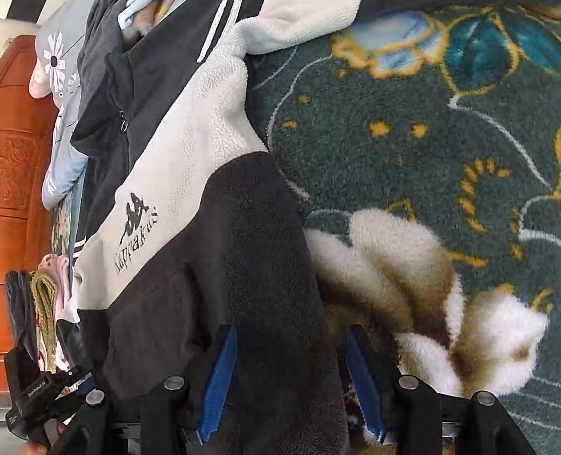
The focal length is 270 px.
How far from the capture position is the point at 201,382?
0.078 metres

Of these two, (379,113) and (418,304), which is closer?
(418,304)

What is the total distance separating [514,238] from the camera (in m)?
0.079

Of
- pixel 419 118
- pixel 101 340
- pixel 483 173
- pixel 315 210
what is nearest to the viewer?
pixel 483 173

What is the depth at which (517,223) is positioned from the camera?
0.257 feet

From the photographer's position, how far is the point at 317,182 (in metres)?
0.141

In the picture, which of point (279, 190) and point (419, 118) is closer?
point (419, 118)

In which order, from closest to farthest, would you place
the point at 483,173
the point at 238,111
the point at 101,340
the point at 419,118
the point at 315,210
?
the point at 483,173, the point at 419,118, the point at 315,210, the point at 238,111, the point at 101,340

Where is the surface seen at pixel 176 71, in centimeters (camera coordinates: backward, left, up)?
(-25.3, 11.5, 17.8)

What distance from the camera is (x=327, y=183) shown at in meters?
0.137

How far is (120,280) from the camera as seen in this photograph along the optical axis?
275mm

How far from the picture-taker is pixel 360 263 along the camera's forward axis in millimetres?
120

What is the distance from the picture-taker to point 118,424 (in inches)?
2.21

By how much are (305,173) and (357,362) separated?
99mm

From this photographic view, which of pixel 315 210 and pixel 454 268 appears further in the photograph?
pixel 315 210

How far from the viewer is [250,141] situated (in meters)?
0.159

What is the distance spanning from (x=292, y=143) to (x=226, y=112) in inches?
1.99

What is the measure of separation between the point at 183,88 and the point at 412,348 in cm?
28.4

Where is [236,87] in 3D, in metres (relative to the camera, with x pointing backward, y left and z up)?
(-0.165, 0.030, 0.095)

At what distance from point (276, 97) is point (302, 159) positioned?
57 mm

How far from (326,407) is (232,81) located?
7.98 inches

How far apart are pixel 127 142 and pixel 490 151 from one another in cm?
39.1

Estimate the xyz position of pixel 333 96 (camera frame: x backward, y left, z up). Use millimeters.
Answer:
(-142, -30, 77)
